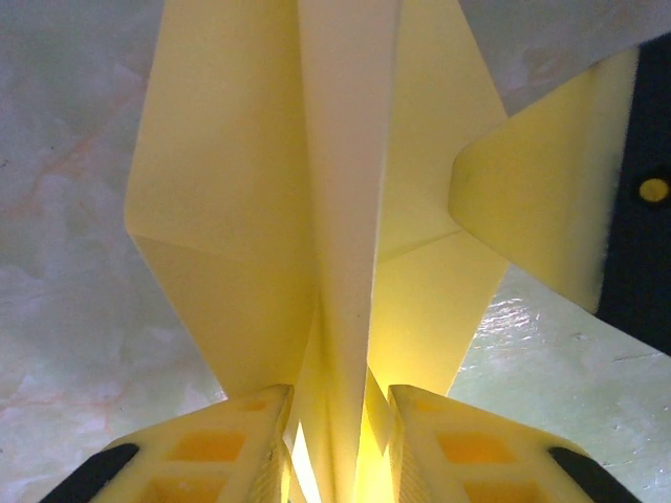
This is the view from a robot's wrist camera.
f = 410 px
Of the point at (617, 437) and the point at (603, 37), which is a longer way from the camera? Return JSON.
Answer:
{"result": "point at (617, 437)"}
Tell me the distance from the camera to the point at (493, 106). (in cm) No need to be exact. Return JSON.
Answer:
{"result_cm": 11}
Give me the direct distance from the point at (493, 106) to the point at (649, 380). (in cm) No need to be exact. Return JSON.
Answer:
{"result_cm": 10}
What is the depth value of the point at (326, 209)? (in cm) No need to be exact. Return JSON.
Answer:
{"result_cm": 11}
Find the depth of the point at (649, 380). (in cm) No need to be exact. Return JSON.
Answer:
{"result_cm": 13}
